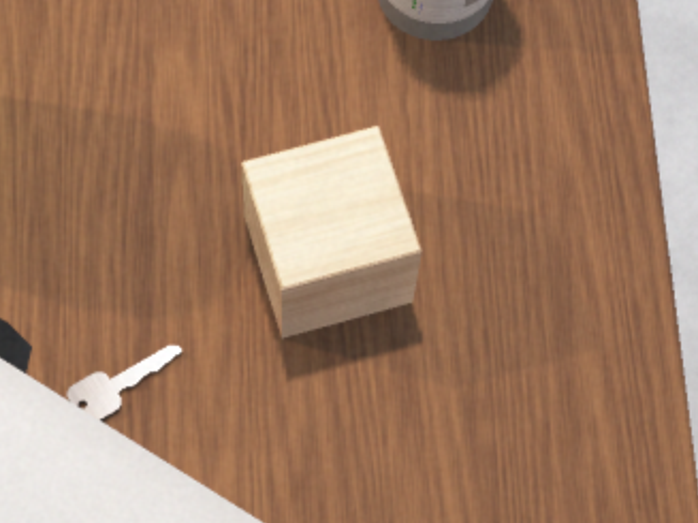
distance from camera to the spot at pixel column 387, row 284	71cm
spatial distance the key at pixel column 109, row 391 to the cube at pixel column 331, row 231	12cm
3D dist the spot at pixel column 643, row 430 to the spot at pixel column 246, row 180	19cm
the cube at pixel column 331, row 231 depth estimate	69cm
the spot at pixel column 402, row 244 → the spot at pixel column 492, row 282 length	7cm
